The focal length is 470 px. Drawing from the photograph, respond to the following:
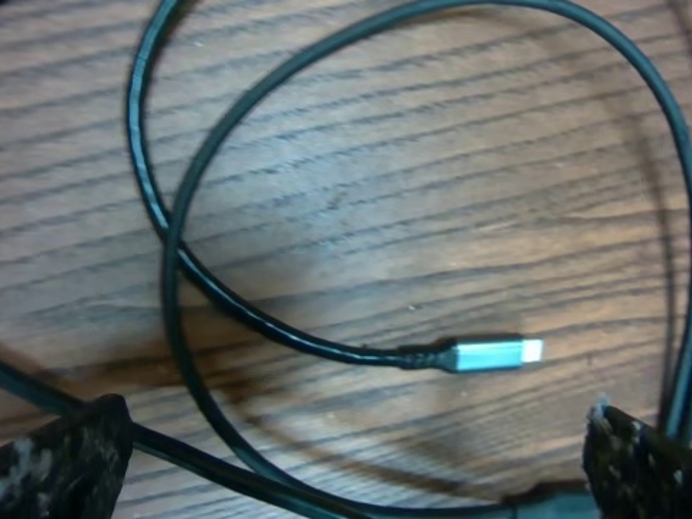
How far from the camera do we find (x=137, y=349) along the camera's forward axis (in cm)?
12.2

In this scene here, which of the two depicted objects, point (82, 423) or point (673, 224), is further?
point (673, 224)

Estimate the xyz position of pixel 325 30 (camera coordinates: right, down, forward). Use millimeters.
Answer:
(-6, -65, 133)

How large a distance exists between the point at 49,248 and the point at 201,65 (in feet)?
0.20

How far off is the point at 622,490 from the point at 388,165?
0.314 ft

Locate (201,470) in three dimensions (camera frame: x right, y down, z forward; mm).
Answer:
(-36, 53, 117)

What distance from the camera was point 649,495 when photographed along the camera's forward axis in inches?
2.91

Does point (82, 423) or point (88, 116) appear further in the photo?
point (88, 116)

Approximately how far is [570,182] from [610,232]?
0.02m

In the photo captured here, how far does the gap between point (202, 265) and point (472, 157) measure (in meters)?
0.09

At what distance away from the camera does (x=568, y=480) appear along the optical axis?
14.7 cm

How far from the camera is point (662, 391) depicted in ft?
0.51

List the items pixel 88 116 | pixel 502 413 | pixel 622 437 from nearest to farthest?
1. pixel 622 437
2. pixel 88 116
3. pixel 502 413

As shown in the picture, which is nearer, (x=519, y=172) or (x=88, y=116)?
(x=88, y=116)

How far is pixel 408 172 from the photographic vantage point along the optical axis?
0.14 metres

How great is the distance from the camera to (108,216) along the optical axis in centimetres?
12.1

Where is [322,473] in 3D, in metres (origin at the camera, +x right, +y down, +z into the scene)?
(-0.006, 0.060, 0.131)

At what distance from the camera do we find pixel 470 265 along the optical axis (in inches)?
5.55

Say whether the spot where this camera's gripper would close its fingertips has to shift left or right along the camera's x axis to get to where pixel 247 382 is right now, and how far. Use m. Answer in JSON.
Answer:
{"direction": "left", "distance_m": 0.029}

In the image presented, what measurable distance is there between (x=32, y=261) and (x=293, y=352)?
68 millimetres

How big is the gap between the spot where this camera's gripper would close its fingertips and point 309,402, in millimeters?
38

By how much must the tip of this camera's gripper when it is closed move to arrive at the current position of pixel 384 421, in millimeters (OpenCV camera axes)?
(8, 13, 40)

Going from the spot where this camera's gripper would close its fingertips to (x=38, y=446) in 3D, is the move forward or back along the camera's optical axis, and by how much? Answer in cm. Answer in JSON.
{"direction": "back", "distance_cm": 2.3}

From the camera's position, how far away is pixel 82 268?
119 millimetres

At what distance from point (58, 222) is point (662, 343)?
7.39 inches

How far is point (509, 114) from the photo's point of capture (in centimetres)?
14.4

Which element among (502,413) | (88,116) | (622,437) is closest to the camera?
(622,437)
